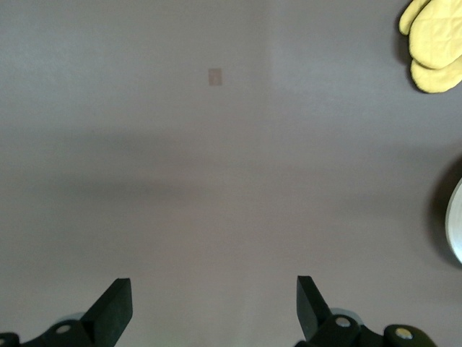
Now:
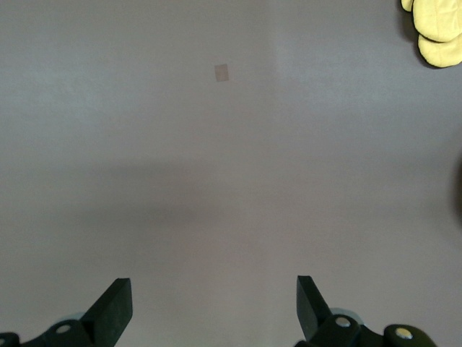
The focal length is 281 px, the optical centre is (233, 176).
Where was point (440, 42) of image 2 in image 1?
[432, 68]
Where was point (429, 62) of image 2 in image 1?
[419, 87]
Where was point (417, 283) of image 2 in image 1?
[386, 293]
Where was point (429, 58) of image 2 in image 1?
[419, 83]
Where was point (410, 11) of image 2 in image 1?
[406, 35]
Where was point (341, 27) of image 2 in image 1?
[339, 42]
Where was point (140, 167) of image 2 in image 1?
[124, 166]
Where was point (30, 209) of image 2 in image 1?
[3, 201]
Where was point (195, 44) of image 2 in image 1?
[189, 44]
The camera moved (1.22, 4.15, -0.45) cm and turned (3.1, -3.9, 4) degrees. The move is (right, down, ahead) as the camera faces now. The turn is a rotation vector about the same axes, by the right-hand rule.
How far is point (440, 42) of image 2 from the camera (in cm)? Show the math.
In image 1: (432, 68)
Lens distortion: small
Without the rotation = (432, 68) rotated by (-3.1, 3.9, -4) degrees = (450, 66)
Parallax in y = 66 − 42 = 24 px
Pixels from centre = 66 − 176 = -110 px
Depth = (focal length × move down − pixels from centre × move ahead) ÷ parallax = (281 × 4.15 − (-110) × (-0.45)) ÷ 24 = (1166.15 − 49.5) ÷ 24 = 1116.65 ÷ 24 = 46.5 cm
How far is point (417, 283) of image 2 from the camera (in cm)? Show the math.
In image 1: (386, 293)
Lens distortion: small
Without the rotation = (386, 293) rotated by (-3.1, 3.9, -4) degrees = (425, 304)
Parallax in y = 304 − 283 = 21 px
Pixels from centre = 304 − 176 = 128 px
Depth = (focal length × move down − pixels from centre × move ahead) ÷ parallax = (281 × 4.15 − 128 × (-0.45)) ÷ 21 = (1166.15 − (-57.6)) ÷ 21 = 1223.75 ÷ 21 = 58.3 cm
